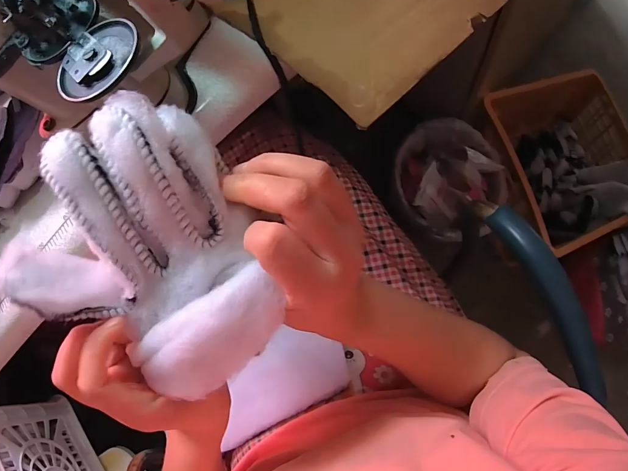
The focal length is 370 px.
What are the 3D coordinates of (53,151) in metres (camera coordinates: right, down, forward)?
(-0.122, -0.045, 0.145)

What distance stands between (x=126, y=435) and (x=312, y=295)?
0.556m

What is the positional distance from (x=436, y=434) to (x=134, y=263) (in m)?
0.229

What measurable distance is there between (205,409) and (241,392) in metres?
0.160

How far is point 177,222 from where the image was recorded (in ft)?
0.567

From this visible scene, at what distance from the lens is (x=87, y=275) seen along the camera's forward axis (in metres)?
0.170

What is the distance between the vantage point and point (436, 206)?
2.489 feet

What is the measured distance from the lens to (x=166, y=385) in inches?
7.07

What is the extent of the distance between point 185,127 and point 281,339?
280 mm

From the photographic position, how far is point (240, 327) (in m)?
0.178

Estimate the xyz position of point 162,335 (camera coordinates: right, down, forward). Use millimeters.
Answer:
(-75, 51, 172)

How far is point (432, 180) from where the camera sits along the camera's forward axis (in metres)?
0.741

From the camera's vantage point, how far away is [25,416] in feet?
1.361

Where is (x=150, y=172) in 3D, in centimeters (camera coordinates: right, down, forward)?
(-7.4, -3.0, 16.0)

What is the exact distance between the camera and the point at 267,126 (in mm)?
484

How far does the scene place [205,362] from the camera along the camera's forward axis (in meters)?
0.177

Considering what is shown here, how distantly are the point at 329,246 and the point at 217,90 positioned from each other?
22.0cm
